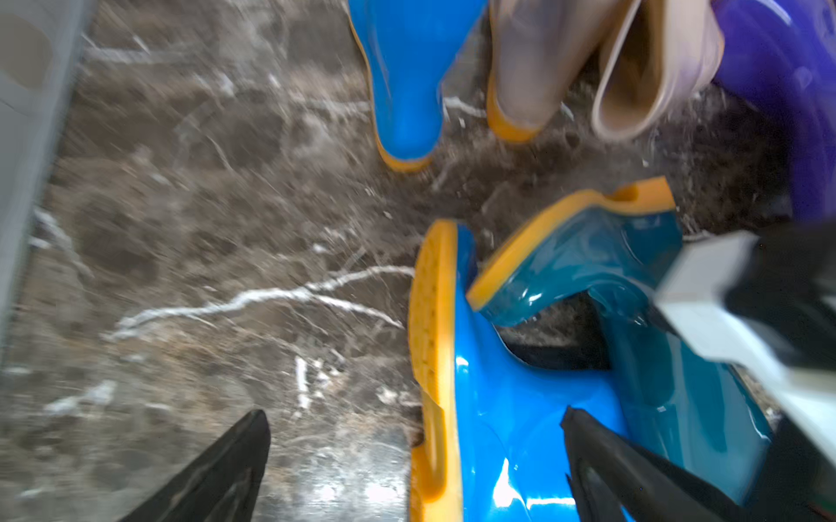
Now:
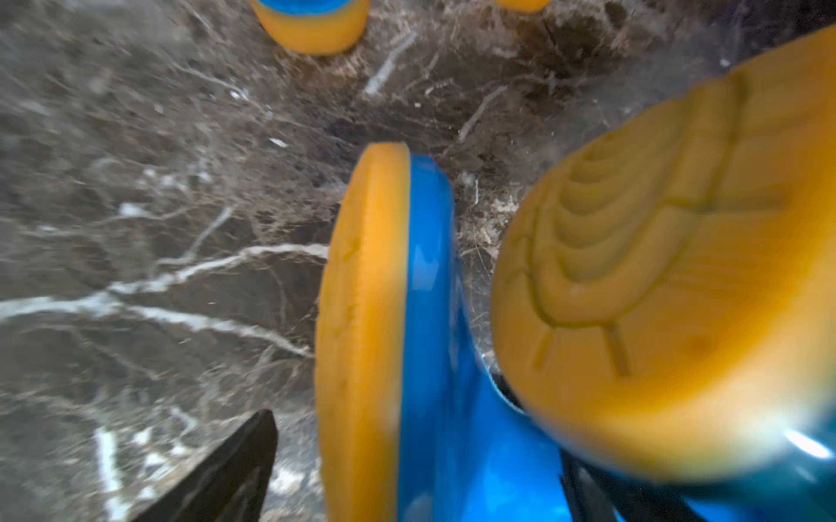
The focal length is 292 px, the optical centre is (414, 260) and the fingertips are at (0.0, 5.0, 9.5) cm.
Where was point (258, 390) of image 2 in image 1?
[374, 343]
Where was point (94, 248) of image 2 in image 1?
[301, 265]
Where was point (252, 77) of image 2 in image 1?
[375, 182]
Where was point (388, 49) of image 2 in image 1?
[443, 165]
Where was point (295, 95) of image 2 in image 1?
[396, 191]
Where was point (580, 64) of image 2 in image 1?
[551, 168]
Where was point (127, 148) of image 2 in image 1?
[317, 218]
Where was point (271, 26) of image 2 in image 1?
[386, 158]
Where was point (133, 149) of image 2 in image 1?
[320, 218]
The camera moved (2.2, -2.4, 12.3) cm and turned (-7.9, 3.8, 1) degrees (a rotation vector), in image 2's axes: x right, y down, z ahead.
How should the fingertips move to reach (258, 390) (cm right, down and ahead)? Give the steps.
Match in image 1: (374, 343)
Lens distortion: small
Without the rotation = (374, 343) rotated by (7.9, -3.8, -1) degrees = (357, 302)
Parallax in x = 357 - 258 = 99 px
Pixels from centre = 357 - 414 = -57 px
Depth = (focal length · move right - pixels from centre · move ahead) / parallax = (292 · 2.2 - (-57) · 12.3) / 99 = (642.4 - (-701.1)) / 99 = 1343.5 / 99 = 13.6 cm
Right of the camera ≈ -7.3 cm
Down from the camera ≈ 5.7 cm
Offset = (right, down, depth) - fingertips = (-7.3, 5.7, 13.6) - (0.0, 5.0, 9.5) = (-7.3, 0.7, 4.1) cm
Between the fingers? no
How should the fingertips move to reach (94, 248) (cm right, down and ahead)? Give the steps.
Match in image 1: (301, 265)
Lens distortion: small
Without the rotation = (301, 265) rotated by (7.9, -3.8, -1) degrees = (277, 226)
Parallax in x = 277 - 94 = 183 px
Pixels from centre = 277 - 414 = -137 px
Depth = (focal length · move right - pixels from centre · move ahead) / parallax = (292 · 2.2 - (-137) · 12.3) / 183 = (642.4 - (-1685.1)) / 183 = 2327.5 / 183 = 12.7 cm
Right of the camera = (x - centre x) · depth / focal length = (94 - 414) · 12.7 / 292 = -13.9 cm
Down from the camera = (y - centre y) · depth / focal length = (248 - 260) · 12.7 / 292 = -0.5 cm
Offset = (right, down, depth) - fingertips = (-13.9, -0.5, 12.7) - (0.0, 5.0, 9.5) = (-13.9, -5.5, 3.2) cm
Between the fingers? no
